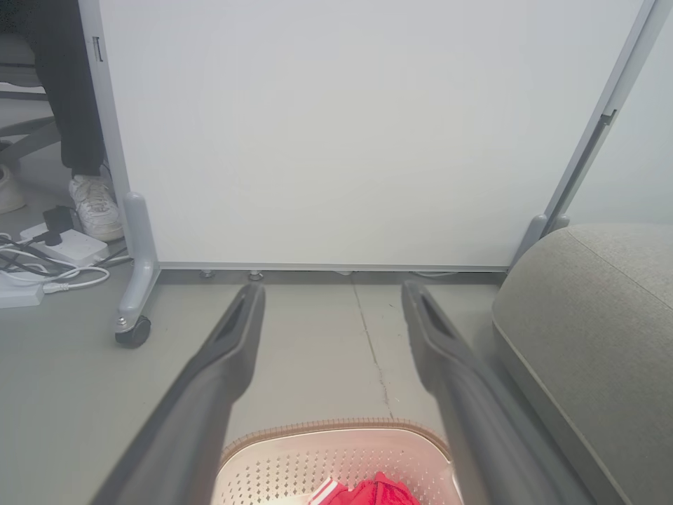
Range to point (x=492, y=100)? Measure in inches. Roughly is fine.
26 in from the camera.
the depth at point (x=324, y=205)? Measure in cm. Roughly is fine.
About 73 cm from the camera.
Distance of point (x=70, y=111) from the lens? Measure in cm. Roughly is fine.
78 cm, roughly.
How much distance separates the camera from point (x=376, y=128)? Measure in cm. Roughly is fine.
Point (x=376, y=128) sits about 65 cm away.
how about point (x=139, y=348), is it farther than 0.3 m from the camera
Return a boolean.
True
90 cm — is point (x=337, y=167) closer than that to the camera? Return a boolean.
True
